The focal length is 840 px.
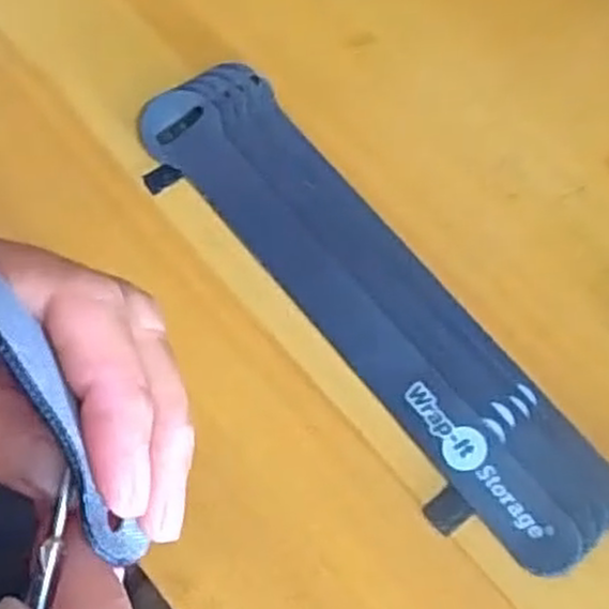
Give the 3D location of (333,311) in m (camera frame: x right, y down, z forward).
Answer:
(0.009, 0.002, 0.270)

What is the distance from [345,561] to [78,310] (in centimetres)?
11.9

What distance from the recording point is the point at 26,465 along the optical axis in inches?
6.70

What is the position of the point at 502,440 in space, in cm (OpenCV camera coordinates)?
(5.9, 4.1, 25.1)

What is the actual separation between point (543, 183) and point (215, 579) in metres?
0.19

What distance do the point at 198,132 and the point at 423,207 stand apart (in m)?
0.09

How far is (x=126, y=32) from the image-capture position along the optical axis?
1.041 feet

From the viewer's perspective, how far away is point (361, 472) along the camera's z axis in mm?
252

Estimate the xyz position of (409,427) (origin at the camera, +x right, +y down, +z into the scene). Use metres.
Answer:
(0.032, 0.038, 0.257)

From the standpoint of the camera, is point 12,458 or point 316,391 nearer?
point 12,458

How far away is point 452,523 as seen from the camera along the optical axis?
24.7 centimetres

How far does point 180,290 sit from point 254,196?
4.1cm

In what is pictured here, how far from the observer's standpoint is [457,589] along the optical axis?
23.9cm

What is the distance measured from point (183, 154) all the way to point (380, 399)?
10.9cm

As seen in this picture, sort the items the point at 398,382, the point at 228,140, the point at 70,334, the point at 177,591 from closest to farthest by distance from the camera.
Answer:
the point at 70,334, the point at 177,591, the point at 398,382, the point at 228,140

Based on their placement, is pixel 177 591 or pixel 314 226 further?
pixel 314 226

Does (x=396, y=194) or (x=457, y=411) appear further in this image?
(x=396, y=194)

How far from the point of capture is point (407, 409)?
0.847 ft

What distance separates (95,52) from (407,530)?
0.669 feet

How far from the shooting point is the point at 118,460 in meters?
0.16

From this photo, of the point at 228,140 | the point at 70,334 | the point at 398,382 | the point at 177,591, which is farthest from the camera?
the point at 228,140

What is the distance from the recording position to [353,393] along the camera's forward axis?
262 millimetres

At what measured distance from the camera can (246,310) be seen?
0.27 meters
